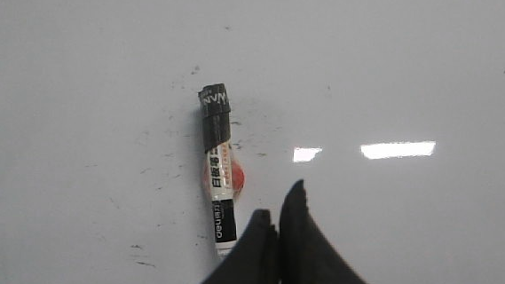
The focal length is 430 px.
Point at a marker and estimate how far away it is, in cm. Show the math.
Pixel: (216, 108)
Edges: (208, 172), (232, 170)
Apparent size = sqrt((232 - 208)^2 + (172 - 170)^2) = 24 px
True size ≈ 1.6 cm
Distance from the camera = focal length * true size / apparent size = 430 * 1.6 / 24 = 28.7 cm
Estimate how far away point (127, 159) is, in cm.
32.3
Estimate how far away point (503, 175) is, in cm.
33.0
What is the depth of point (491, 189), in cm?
32.9
